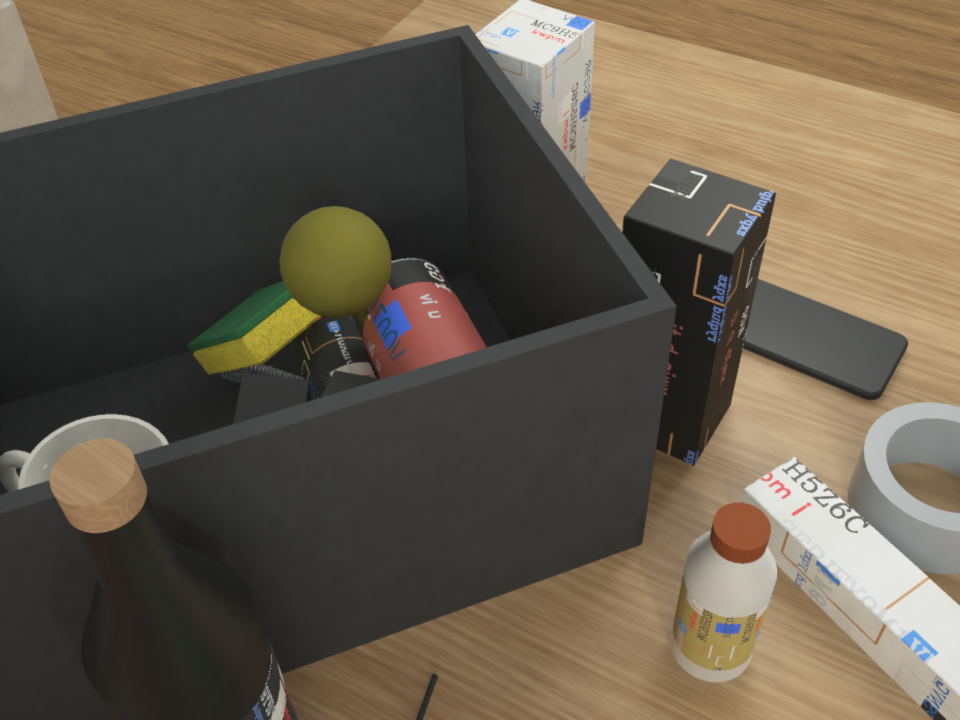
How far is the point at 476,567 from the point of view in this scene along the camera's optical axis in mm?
654

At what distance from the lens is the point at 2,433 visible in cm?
78.9

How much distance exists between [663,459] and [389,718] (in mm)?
261

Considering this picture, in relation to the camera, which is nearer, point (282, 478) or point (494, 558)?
point (282, 478)

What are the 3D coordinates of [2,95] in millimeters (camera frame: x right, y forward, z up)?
(-955, 2158, 529)

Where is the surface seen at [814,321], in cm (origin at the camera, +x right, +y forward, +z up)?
(25.9, 83.4, 3.0)

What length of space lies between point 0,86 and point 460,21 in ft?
4.473

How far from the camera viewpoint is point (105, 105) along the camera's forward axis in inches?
99.64

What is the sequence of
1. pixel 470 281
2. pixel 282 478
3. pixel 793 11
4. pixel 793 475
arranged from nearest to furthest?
1. pixel 282 478
2. pixel 793 475
3. pixel 470 281
4. pixel 793 11

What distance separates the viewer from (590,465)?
0.623 m

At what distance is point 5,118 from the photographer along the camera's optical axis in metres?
2.184

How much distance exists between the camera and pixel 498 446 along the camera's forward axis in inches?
22.72

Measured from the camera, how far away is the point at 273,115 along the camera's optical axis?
0.723 m

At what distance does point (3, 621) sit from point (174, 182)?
32.2 centimetres

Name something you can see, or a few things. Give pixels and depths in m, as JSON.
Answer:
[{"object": "box", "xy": [707, 286], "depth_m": 0.635}, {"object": "ball", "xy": [335, 262], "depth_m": 0.616}]

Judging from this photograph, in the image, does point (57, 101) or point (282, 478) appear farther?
point (57, 101)

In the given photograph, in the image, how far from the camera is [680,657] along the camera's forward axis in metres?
0.647

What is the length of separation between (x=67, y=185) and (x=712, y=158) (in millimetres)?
566
